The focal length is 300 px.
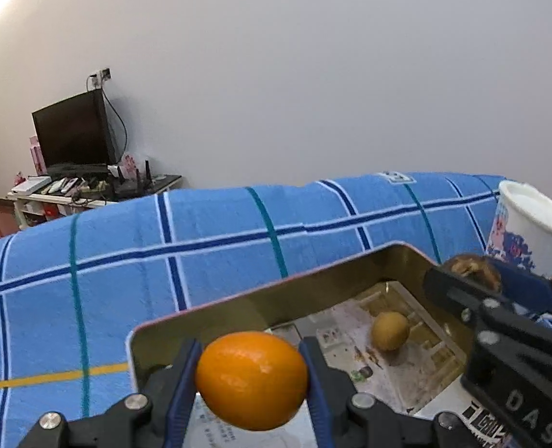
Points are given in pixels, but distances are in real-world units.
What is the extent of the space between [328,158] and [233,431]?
3.751ft

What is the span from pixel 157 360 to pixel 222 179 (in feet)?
4.253

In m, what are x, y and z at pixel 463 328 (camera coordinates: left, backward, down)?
(-0.135, -0.168, 0.067)

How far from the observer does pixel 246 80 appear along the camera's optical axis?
44.62 inches

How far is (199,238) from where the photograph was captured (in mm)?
214

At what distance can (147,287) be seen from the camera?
7.46 inches

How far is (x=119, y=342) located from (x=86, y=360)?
0.028m

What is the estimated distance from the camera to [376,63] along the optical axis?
0.934 metres

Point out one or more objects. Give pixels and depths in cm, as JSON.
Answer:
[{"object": "orange mandarin", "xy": [251, 381], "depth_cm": 8.1}, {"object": "small tan fruit", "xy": [389, 331], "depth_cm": 16.9}, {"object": "metal tin tray", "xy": [208, 313], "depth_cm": 15.2}, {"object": "blue checked cloth", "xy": [64, 288], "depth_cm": 17.4}]

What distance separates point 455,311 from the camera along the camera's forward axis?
0.103 meters

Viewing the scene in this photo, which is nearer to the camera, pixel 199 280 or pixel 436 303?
pixel 436 303

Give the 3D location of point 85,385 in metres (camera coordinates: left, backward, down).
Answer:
(0.122, -0.139, 0.100)

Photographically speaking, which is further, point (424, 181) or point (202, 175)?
point (202, 175)

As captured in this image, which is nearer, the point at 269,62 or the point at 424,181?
the point at 424,181

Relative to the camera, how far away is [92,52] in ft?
4.117

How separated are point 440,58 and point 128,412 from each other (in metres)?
1.205

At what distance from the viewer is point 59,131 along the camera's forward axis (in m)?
1.418

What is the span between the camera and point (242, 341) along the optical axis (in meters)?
0.093
